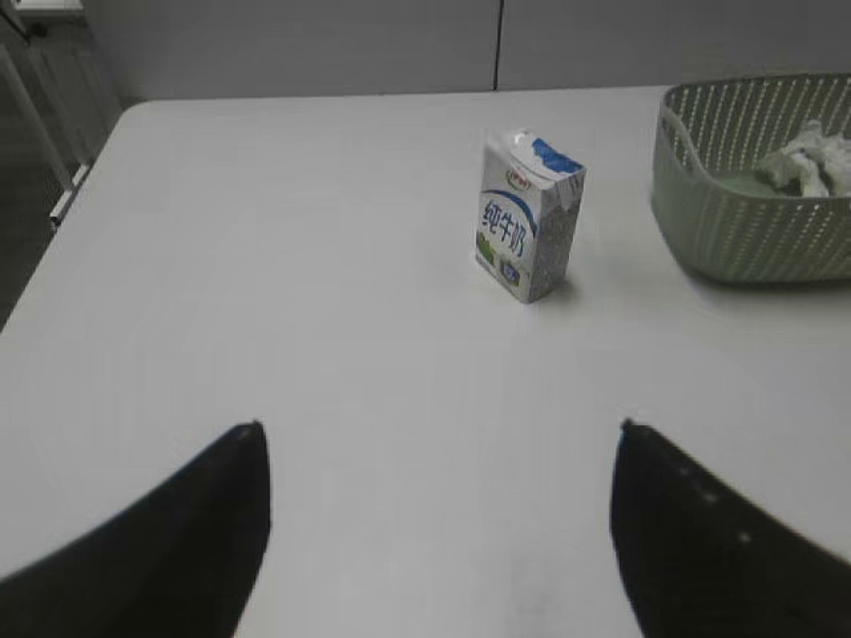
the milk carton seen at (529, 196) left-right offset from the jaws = Right 6.3 cm
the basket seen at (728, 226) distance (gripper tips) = 39.5 cm
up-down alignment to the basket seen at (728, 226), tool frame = Down 3.7 cm
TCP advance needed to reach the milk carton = 33.2 cm
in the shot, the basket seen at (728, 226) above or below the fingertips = Above
